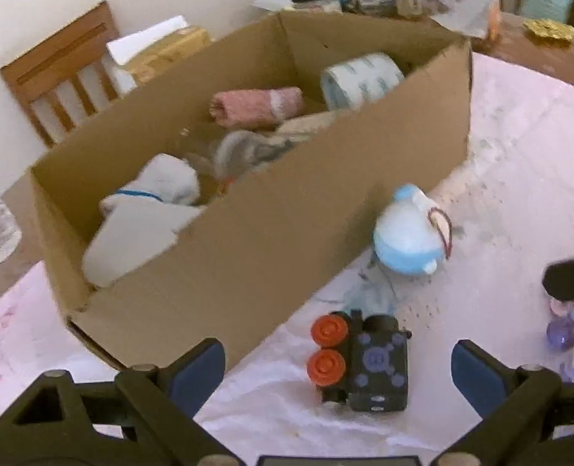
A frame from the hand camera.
Input: Range to the spot at (3,129), in centimetres?
Output: 100.8
Input: Compute the depth of the spot at (502,462) in camera coordinates. Answer in centimetres.
Output: 5.4
Input: Which has the larger distance to the camera, the spot at (327,331) or the spot at (132,51)?
Output: spot at (132,51)
Input: Find the depth of the spot at (424,433). Answer in centimetres.
Output: 17.9
Input: Would the spot at (529,305) be farther from the viewpoint than the spot at (202,61)? Reply YES or NO.
Output: NO
Input: What is the distance between the spot at (132,51) and the spot at (502,462), measured point to point, in centimetres?
Output: 62.4
